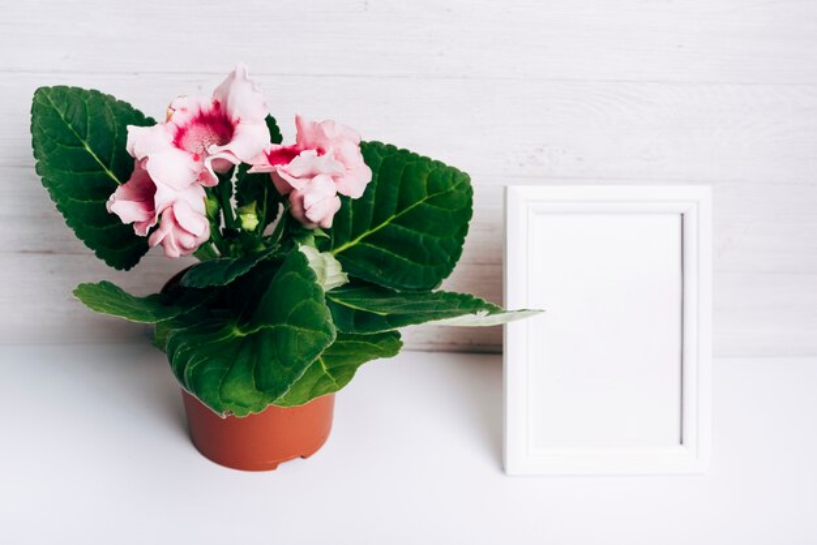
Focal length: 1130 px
Find the real distance, not the image one, between the pink gloxinia flower at <204, 134> and the green leaf at <410, 308>. [metres] Answer in a sentence.
The green leaf at <410, 308> lies at a distance from the pink gloxinia flower at <204, 134> of about 0.161 metres.

Estimate how far the potted plant at <259, 249> lies from the terracotta pot at <256, 429> in the physical scene. [metres] Answer in a sentence.
As the crow flies, the terracotta pot at <256, 429> to the potted plant at <259, 249> is 0.114 metres.

Estimate the distance from the camera to the white frame border. [metres] Answer in a sentence.
The depth at the white frame border is 0.747 metres.

distance camera the green leaf at <410, 308>
[metres] Answer in a sentence.
The green leaf at <410, 308> has a depth from the camera of 0.677 metres.

What's the straight distance from the white frame border at <692, 329> over to pixel <805, 175>? [metres] Answer in a sentence.
The actual distance between the white frame border at <692, 329> and pixel <805, 175> is close to 0.198 metres.

